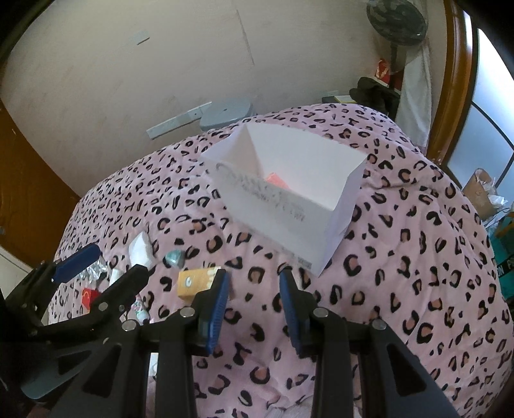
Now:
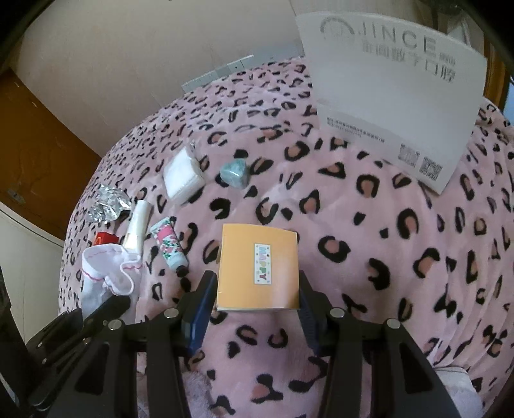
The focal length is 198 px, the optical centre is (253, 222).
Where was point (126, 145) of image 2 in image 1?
[97, 201]
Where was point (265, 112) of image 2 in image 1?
[198, 201]
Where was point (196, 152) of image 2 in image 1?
[150, 235]
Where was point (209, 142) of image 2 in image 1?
[159, 228]
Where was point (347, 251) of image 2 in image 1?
[239, 317]
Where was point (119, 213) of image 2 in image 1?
[99, 274]
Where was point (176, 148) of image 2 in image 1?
[136, 226]
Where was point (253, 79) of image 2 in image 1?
[197, 152]
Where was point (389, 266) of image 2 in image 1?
[264, 328]
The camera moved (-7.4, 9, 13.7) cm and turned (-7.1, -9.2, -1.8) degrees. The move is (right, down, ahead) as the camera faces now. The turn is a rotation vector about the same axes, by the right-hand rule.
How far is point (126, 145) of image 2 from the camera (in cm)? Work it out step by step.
In image 1: (97, 201)
Lens distortion: too large to triangulate
Depth ≈ 57.0 cm
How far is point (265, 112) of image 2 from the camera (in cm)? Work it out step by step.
In image 1: (198, 201)
Lens distortion: too large to triangulate
Depth ≈ 31.4 cm
